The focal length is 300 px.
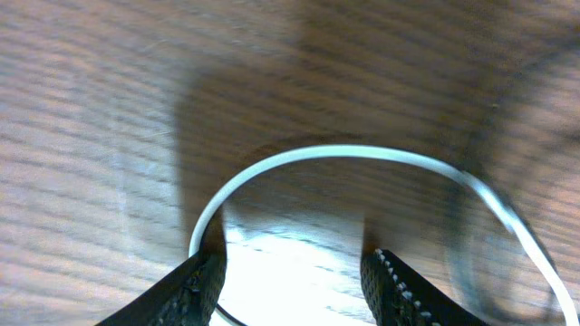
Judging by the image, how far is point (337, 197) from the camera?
0.293 feet

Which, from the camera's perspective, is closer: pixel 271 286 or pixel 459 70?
pixel 459 70

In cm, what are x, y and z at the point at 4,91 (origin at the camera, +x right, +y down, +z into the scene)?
(-7.6, -1.9, 7.7)

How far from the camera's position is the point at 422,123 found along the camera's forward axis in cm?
8.2

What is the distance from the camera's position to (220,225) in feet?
0.300

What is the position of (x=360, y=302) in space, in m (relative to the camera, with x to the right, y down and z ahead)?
(0.024, 0.049, 0.103)

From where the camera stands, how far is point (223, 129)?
0.268 ft

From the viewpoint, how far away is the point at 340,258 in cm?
9.7

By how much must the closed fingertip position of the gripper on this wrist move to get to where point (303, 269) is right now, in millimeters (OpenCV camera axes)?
(5, 1, 2)

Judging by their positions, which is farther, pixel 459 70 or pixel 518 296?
pixel 518 296

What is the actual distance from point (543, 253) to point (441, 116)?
0.206 feet

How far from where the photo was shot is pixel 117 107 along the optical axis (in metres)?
0.079

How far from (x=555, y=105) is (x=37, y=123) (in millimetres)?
144

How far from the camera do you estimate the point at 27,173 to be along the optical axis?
0.084 m

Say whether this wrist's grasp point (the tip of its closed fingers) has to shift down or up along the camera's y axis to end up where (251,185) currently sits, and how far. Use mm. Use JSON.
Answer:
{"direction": "up", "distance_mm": 27}

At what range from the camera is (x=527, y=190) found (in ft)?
0.296

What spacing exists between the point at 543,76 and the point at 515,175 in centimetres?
2.9

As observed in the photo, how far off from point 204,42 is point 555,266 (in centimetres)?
13.3

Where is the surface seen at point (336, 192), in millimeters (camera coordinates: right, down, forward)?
(13, 9, 89)

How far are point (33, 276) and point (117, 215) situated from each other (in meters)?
0.039

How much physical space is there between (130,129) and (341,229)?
0.224 feet

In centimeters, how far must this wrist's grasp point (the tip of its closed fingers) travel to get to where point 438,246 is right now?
4.9

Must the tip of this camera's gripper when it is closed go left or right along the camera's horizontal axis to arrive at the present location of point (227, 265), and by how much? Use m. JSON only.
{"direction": "left", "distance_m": 0.020}

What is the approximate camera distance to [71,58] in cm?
7.5
